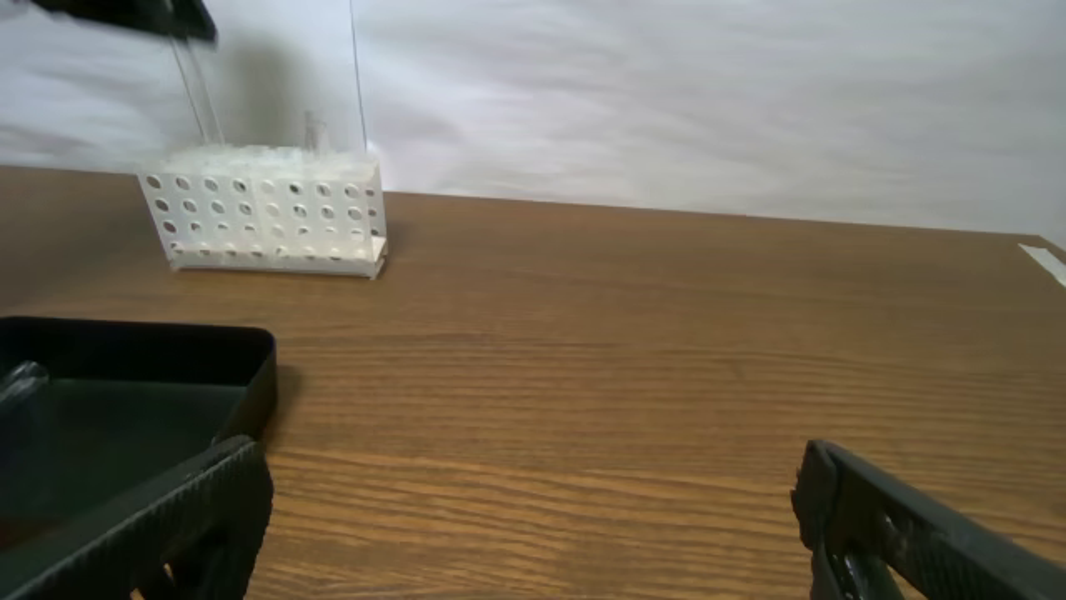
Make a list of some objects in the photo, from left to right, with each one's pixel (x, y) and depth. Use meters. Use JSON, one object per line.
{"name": "black plastic tray", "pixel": [120, 405], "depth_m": 0.334}
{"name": "clear plastic tube", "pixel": [195, 84], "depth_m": 0.577}
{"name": "white perforated rack", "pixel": [212, 205], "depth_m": 0.445}

